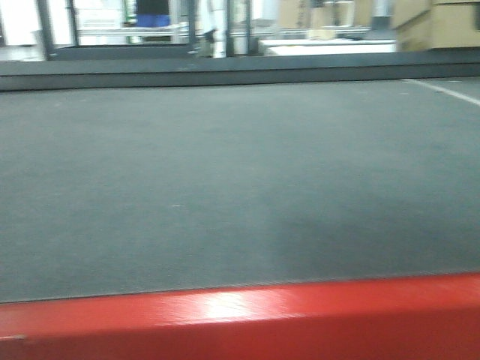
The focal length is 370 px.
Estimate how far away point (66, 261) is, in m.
0.321
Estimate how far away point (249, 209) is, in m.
0.400
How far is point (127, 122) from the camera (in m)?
0.745
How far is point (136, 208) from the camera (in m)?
0.410
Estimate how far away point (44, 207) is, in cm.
41.3
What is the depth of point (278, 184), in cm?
45.6
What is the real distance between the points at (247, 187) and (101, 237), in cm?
17.9
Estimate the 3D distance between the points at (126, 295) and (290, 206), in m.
0.195
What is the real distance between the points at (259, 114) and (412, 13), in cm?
75.4
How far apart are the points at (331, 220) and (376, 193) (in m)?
0.089
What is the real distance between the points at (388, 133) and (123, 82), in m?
0.794
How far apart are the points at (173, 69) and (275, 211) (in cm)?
80.8
